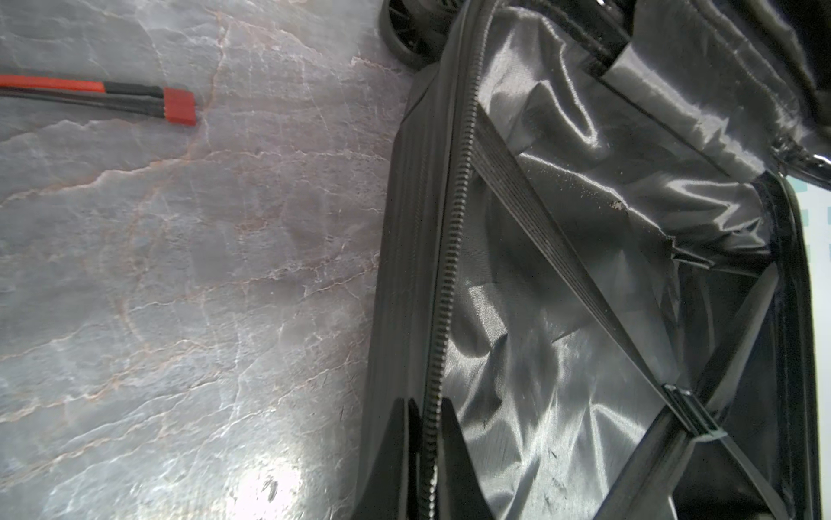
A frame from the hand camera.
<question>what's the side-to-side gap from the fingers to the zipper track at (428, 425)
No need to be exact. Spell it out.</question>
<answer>Right by three millimetres.</answer>
